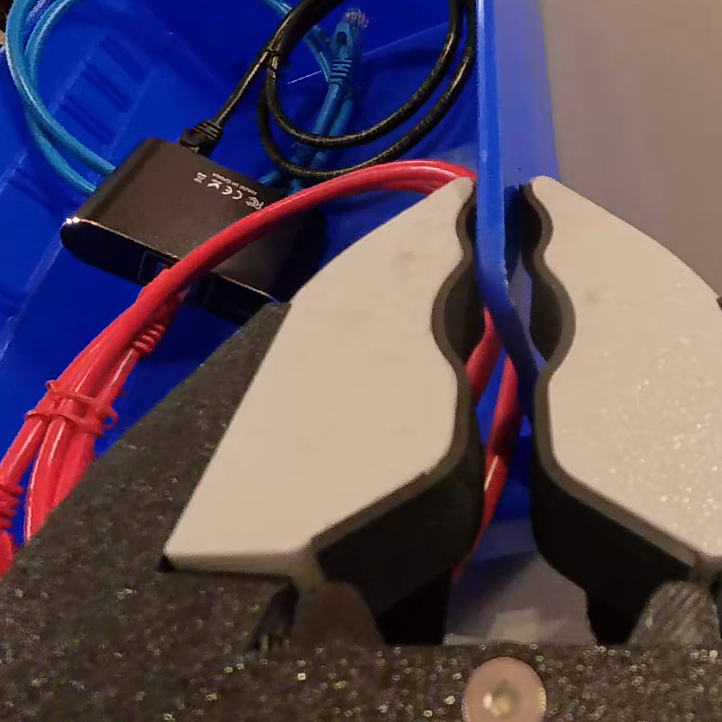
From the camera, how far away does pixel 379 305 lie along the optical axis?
9.6 centimetres

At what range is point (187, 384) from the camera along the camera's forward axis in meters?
0.09

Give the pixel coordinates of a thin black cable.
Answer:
(375, 47)

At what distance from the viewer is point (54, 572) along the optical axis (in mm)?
74

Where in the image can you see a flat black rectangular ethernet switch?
[192,226]

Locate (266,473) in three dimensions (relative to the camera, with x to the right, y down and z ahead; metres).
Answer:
(-0.009, 0.011, 0.078)

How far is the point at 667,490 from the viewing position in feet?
0.22

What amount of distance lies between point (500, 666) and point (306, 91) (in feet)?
1.15

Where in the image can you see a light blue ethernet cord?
[20,45]

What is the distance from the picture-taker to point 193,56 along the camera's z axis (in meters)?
0.38

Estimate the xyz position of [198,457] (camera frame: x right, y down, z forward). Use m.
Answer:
(-0.016, 0.009, 0.081)

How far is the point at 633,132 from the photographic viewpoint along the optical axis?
23.0 centimetres

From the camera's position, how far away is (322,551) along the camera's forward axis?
0.07 m

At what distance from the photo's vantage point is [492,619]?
179 mm

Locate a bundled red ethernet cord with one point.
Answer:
[122,361]

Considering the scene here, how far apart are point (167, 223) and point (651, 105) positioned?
0.18 meters
